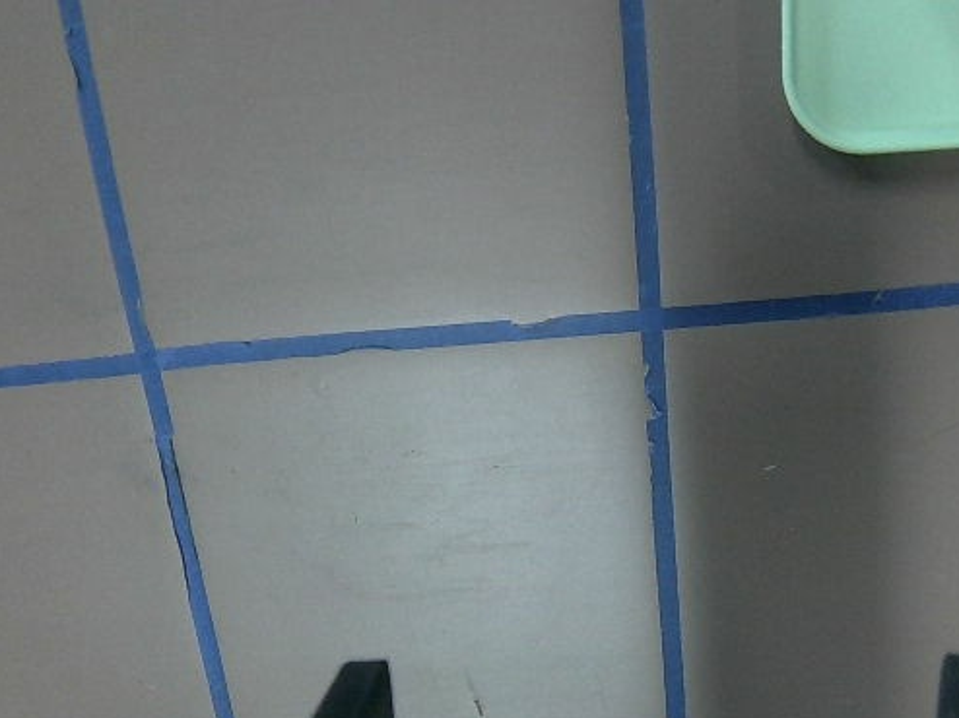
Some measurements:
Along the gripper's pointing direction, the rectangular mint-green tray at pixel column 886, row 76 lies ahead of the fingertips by 25.4 cm.
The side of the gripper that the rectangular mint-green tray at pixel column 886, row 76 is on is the right.
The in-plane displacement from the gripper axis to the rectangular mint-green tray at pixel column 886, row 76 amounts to 10.2 cm right and 15.0 cm up.
